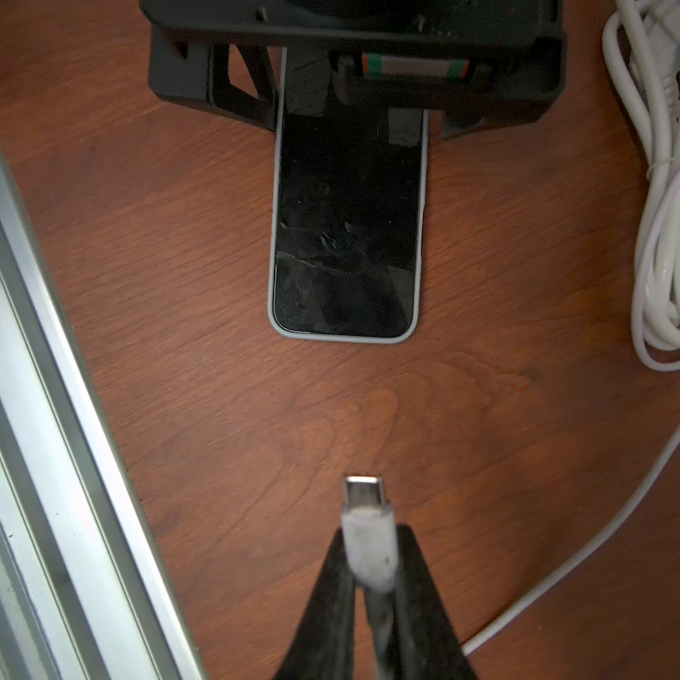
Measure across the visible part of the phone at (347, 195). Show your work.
Real size ≈ 7.6 cm
Edges: (274, 192), (423, 199)
Size in pixels = √((423 − 274)² + (199 − 192)²) = 149 px
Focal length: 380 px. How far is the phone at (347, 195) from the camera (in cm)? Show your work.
Depth = focal length × real size / size in pixels = 380 × 7.6 / 149 = 19.4 cm
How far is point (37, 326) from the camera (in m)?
0.185
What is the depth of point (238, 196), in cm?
19.6
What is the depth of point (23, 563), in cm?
18.1
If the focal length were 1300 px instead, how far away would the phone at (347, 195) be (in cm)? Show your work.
Depth = focal length × real size / size in pixels = 1300 × 7.6 / 149 = 66.3 cm
